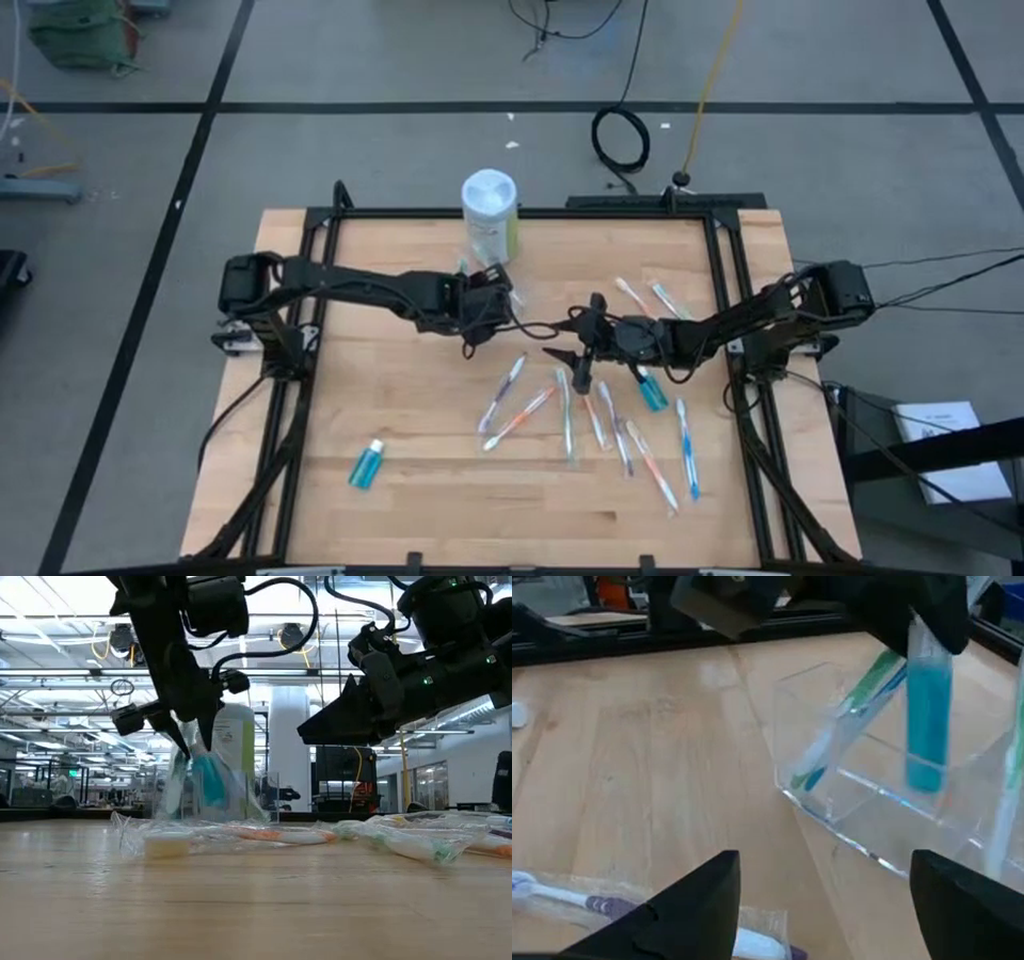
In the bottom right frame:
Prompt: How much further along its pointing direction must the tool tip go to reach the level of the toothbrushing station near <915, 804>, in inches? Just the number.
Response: 7.1

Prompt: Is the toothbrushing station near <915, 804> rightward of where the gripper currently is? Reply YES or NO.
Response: YES.

